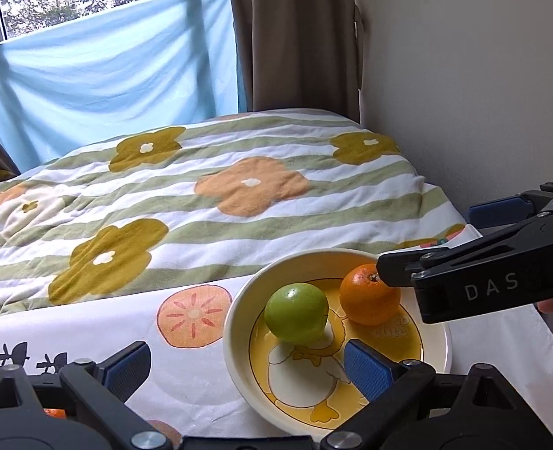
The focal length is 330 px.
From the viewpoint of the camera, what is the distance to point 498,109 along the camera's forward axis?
70.5 centimetres

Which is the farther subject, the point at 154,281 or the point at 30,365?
the point at 154,281

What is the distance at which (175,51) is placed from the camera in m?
1.31

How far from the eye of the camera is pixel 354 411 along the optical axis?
23.3cm

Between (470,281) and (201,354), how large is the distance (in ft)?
0.83

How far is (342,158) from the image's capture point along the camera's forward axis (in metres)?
0.97

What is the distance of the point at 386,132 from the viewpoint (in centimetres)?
128.6

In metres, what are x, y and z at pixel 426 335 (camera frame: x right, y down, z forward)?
(0.143, 0.098, 0.276)

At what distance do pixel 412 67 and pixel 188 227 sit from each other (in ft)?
3.05

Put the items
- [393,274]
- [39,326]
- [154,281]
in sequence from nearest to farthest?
[393,274] < [39,326] < [154,281]

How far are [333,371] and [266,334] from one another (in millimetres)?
73

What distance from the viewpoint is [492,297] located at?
9.7 cm

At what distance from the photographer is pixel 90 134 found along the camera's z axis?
4.495ft

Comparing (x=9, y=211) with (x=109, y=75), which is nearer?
(x=9, y=211)

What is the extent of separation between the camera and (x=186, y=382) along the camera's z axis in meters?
0.26

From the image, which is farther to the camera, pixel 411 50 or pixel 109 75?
pixel 109 75

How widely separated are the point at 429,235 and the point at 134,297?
1.964ft

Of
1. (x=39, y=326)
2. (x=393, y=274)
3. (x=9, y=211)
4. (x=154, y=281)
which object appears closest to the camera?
(x=393, y=274)

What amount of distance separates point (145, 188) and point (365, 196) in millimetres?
593

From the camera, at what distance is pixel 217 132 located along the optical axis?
1.12 metres

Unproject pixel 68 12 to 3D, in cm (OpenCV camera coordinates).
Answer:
(-88.2, -100.6, 103.9)

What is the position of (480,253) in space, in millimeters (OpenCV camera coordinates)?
(80, 8, 112)

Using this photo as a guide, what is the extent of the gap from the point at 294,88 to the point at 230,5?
0.47 m
